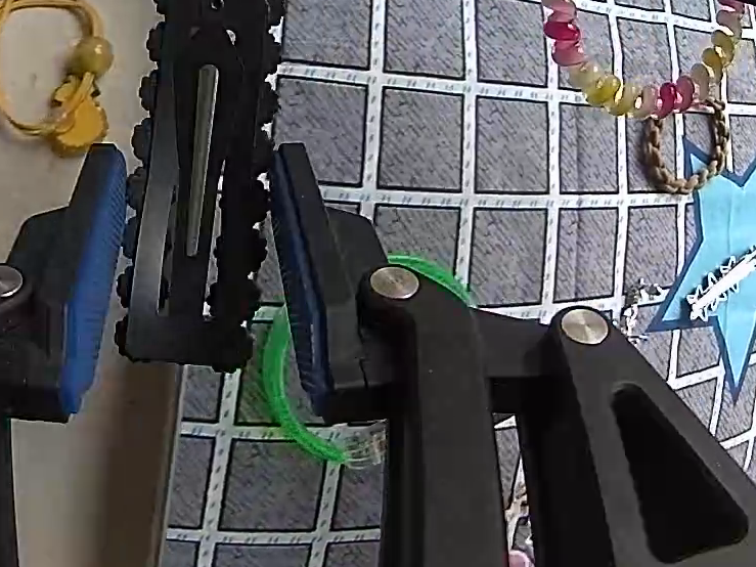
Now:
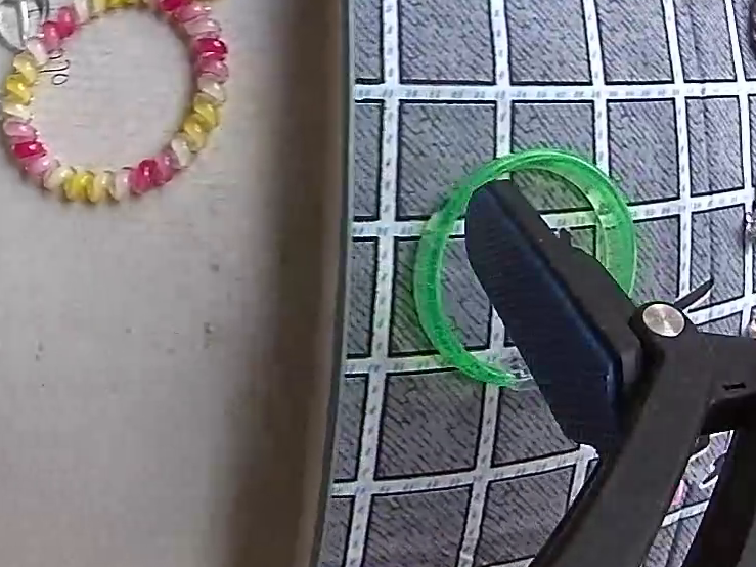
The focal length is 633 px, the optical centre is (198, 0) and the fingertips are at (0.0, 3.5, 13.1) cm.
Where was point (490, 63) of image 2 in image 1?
[358, 167]
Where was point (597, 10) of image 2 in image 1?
[478, 120]
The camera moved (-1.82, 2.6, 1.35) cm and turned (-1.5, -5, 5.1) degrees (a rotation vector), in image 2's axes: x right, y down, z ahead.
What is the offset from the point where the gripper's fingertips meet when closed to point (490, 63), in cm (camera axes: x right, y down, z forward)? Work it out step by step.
Same point in image 1: (358, 167)
Lens distortion: large, but it mostly cancels out here
With the camera's turn undone = (358, 167) rotated by (1.5, 5, -5.1) degrees = (431, 136)
Parallax in y = 136 - 63 = 73 px
Pixels from centre = 136 - 0 = 136 px
Depth = (focal length * move down - pixels from centre * move ahead) / parallax = (633 * 2.6 - 136 * 1.35) / 73 = (1645.8 - 183.6) / 73 = 1462.2 / 73 = 20.0 cm
Right of the camera ≈ 10.0 cm
Down from the camera ≈ 2.2 cm
From the fingertips = (right, down, depth) - fingertips = (10.0, 2.2, 20.0) - (0.0, 3.5, 13.1) = (10.0, -1.3, 6.9) cm
Between the fingers? no
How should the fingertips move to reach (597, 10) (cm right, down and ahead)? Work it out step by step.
Same point in image 1: (478, 120)
Lens distortion: too large to triangulate
Depth ≈ 20.1 cm
Right of the camera ≈ 14.8 cm
Down from the camera ≈ 0.4 cm
From the fingertips = (right, down, depth) - fingertips = (14.8, 0.4, 20.1) - (0.0, 3.5, 13.1) = (14.8, -3.1, 7.0) cm
Between the fingers? no
